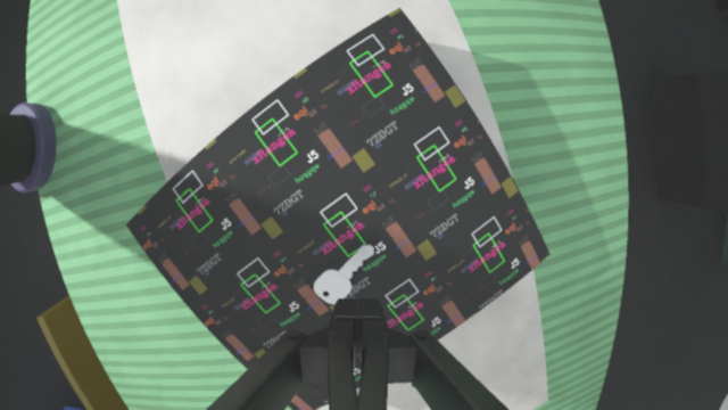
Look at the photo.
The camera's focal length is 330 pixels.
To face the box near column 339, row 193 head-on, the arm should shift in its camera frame up.
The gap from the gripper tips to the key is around 6 cm.
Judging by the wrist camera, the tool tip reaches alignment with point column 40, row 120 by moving up.
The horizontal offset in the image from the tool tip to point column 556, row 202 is 18 cm to the right.
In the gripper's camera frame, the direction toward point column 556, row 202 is up.
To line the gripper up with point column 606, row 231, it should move 25 cm to the right and 0 cm up.
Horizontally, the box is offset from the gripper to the left.
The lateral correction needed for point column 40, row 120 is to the left.
